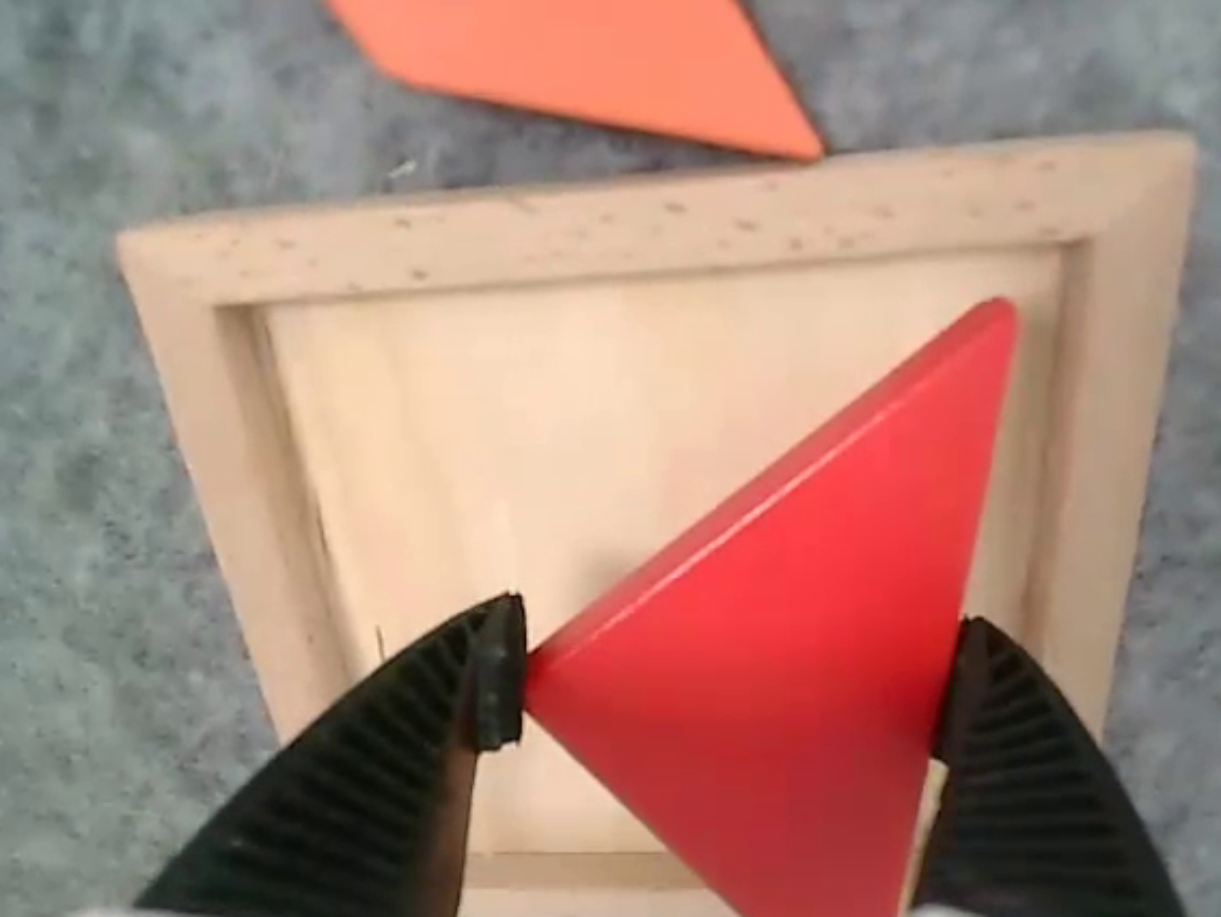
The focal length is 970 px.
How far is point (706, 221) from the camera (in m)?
0.115
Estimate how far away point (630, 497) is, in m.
0.141
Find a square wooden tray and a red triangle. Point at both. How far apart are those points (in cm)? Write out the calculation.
Square wooden tray: at (443, 400), depth ≈ 13.5 cm
Red triangle: at (749, 691), depth ≈ 11.6 cm
Gap across the image ≈ 5.4 cm
Depth gap = 13.5 - 11.6 = 1.9 cm
Straight-line distance = √(gap across the image² + depth gap²) = √(5.4² + 1.9²) = 5.7 cm
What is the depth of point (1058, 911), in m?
0.079
